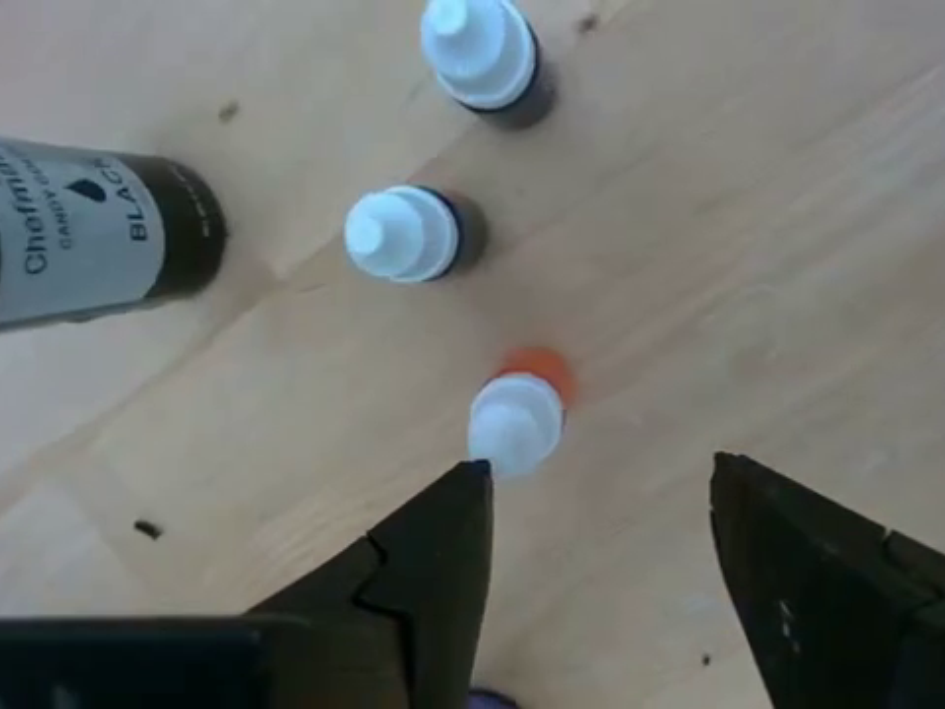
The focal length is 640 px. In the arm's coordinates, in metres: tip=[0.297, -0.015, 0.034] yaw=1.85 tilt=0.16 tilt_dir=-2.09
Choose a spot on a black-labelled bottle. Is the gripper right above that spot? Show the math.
Black-labelled bottle: at (48, 225)
Going straight down, the gripper lands at: (600, 400)
Offset right in the picture ≈ -0.091 m
Offset up in the picture ≈ 0.042 m
Picture right, in the arm's axes = (cos(yaw), sin(yaw)) = (cos(1.85), sin(1.85)) = (-0.276, 0.961)
Picture up, in the arm's axes = (-sin(yaw), cos(yaw)) = (-0.961, -0.276)
Move = offset right * picture right + offset up * picture up = -0.091 * (-0.276, 0.961) + 0.042 * (-0.961, -0.276) = (-0.015, -0.099) m
Target = tip + move = (0.297, -0.015) + (-0.015, -0.099) = (0.282, -0.114) m
Distance to move = sqrt((-0.015)^2 + (-0.099)^2) = 0.100 m
Lined up (within 0.02 m)? 0.100 >= 0.02, so no
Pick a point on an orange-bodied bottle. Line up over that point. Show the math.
Orange-bodied bottle: at (516, 418)
Going straight down, the gripper lands at: (600, 400)
Offset right in the picture ≈ -0.013 m
Offset up in the picture ≈ 0.008 m (measured in the arm's xy plane; from this camera angle, the point appears below the landing spot)
Picture right, in the arm's axes = (cos(yaw), sin(yaw)) = (cos(1.85), sin(1.85)) = (-0.276, 0.961)
Picture up, in the arm's axes = (-sin(yaw), cos(yaw)) = (-0.961, -0.276)
Move = offset right * picture right + offset up * picture up = -0.013 * (-0.276, 0.961) + 0.008 * (-0.961, -0.276) = (-0.004, -0.015) m
Target = tip + move = (0.297, -0.015) + (-0.004, -0.015) = (0.293, -0.030) m
Distance to move = sqrt((-0.004)^2 + (-0.015)^2) = 0.016 m
Lined up to begin with (within 0.02 m)? 0.016 < 0.02, so yes
